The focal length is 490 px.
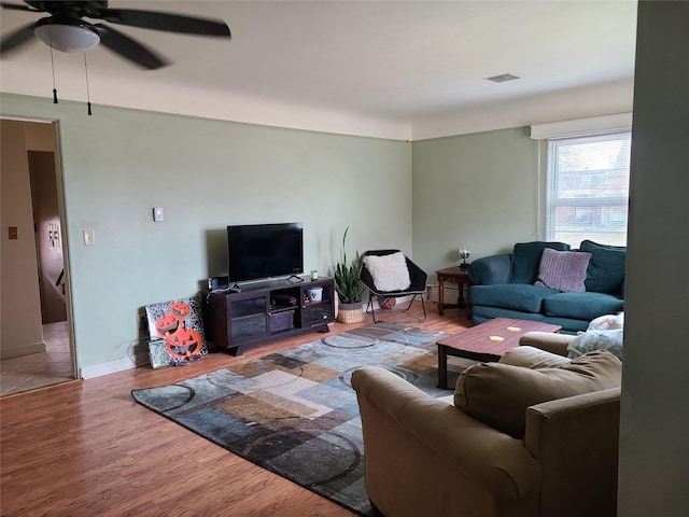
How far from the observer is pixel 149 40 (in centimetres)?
316

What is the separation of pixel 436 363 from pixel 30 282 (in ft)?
13.0

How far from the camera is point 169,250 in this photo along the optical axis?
4.41m

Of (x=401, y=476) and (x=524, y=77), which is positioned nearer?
(x=401, y=476)

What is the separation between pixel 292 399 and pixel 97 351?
1.79 m

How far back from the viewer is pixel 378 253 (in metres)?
6.12

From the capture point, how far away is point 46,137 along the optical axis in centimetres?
594

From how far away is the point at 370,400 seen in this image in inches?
76.4

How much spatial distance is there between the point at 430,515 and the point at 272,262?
3522mm

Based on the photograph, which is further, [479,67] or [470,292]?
[470,292]

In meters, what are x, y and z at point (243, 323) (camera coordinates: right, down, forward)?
(-0.94, 0.61, 4.55)

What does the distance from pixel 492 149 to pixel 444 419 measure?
4983mm

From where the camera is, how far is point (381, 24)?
2965mm

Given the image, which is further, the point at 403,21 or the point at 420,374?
the point at 420,374

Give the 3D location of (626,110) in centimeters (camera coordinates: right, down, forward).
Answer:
(281, -148, 488)

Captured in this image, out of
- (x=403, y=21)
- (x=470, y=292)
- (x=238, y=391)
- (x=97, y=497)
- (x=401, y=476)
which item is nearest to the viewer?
(x=401, y=476)

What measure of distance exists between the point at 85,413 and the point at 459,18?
348 centimetres

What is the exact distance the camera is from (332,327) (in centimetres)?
543

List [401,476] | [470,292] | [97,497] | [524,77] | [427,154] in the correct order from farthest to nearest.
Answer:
[427,154]
[470,292]
[524,77]
[97,497]
[401,476]

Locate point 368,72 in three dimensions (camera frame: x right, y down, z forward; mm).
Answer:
(200, -1535, 4039)

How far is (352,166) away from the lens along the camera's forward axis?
600cm

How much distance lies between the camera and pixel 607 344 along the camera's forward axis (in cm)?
204

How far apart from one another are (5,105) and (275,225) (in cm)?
236
